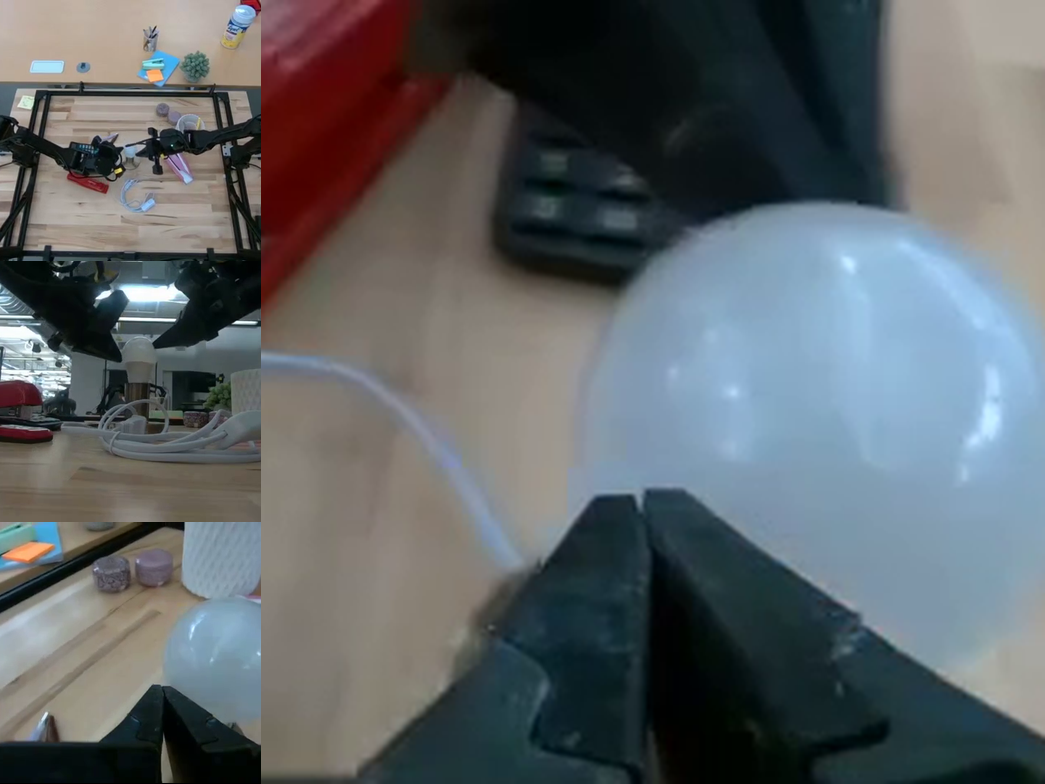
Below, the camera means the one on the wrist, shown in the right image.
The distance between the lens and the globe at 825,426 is 12.2 centimeters.
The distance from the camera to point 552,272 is 31.4 centimeters.
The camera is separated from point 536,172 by 31.9 centimeters.
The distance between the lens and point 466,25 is 15.6 centimeters.
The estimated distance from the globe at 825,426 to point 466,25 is 8.2 centimeters.
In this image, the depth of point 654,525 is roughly 9.7 centimeters.
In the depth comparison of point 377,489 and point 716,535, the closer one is point 716,535.
